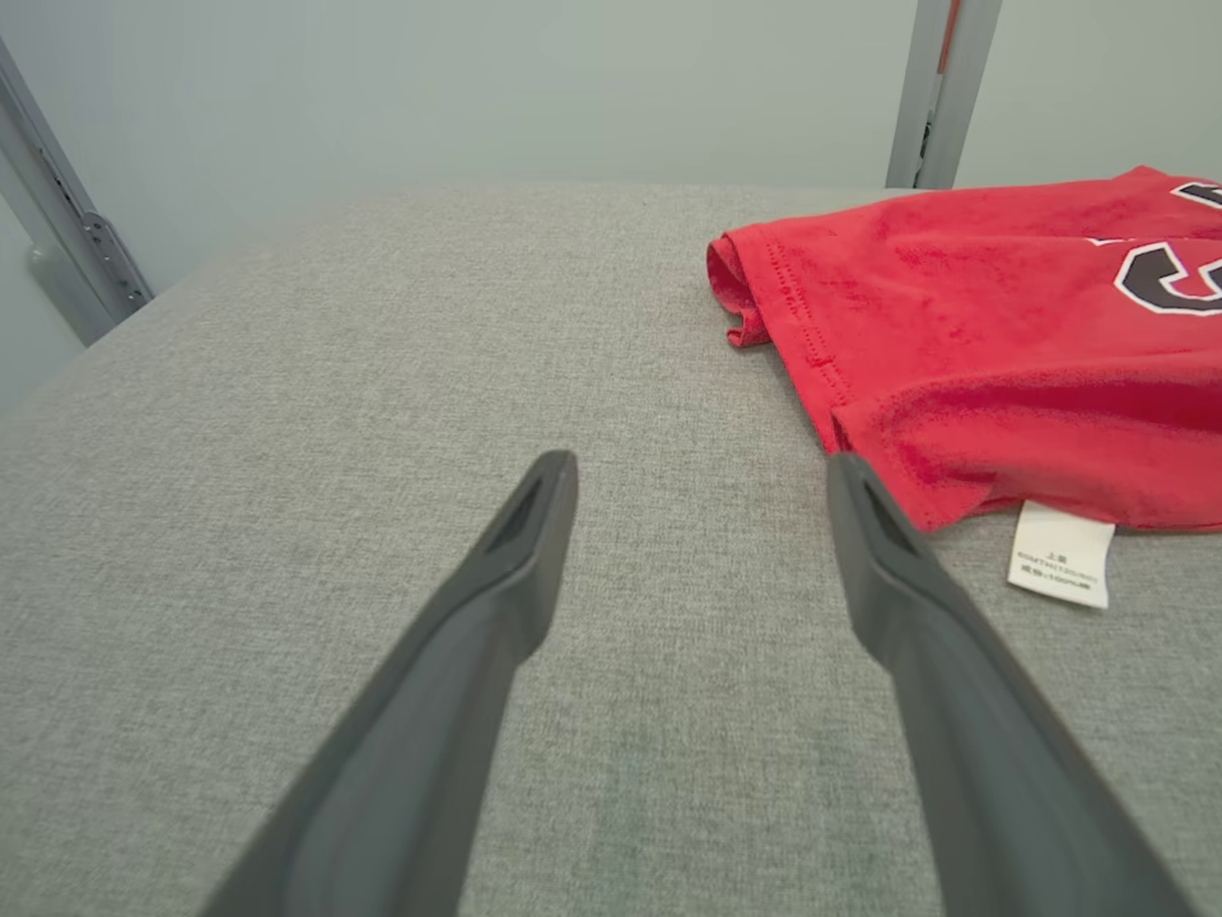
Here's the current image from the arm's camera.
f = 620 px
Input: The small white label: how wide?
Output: approximately 2.6 centimetres
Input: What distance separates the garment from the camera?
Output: approximately 18.4 centimetres
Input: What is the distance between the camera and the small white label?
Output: approximately 18.4 centimetres
